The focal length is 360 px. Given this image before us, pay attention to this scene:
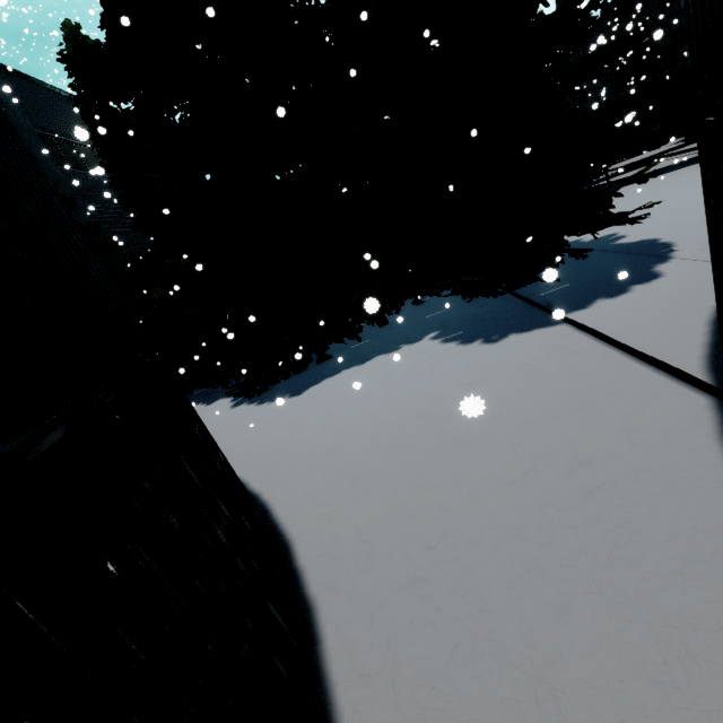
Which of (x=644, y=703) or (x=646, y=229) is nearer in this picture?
(x=644, y=703)

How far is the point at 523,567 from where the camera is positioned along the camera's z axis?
9.91 feet

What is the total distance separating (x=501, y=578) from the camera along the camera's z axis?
3.02 metres

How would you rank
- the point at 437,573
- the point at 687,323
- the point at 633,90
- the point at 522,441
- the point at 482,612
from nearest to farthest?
the point at 482,612
the point at 437,573
the point at 522,441
the point at 687,323
the point at 633,90

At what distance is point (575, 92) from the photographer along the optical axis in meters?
8.09

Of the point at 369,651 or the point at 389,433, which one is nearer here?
the point at 369,651

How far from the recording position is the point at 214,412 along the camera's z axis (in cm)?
1145

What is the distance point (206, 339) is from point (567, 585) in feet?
41.3

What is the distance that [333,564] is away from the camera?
389 centimetres

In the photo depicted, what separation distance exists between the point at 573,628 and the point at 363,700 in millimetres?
1587

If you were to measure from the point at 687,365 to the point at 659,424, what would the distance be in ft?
3.22

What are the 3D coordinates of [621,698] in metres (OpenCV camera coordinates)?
(1.52, 1.97, 2.11)

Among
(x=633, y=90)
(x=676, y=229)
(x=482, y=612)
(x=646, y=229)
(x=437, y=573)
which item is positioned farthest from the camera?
(x=633, y=90)

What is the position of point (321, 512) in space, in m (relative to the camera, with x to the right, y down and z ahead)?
(-0.53, 1.98, 4.76)

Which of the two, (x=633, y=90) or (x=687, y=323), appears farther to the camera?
(x=633, y=90)

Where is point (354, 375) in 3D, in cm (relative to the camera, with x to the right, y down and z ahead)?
(-19, 36, 914)

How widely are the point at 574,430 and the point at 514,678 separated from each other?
2668mm

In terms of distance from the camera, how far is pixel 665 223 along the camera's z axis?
10258mm

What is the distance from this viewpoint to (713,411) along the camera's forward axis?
364 cm

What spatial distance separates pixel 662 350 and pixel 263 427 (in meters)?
7.45

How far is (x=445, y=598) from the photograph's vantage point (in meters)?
3.06

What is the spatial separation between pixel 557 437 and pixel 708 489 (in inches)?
54.5

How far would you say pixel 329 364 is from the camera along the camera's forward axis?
11.0 meters
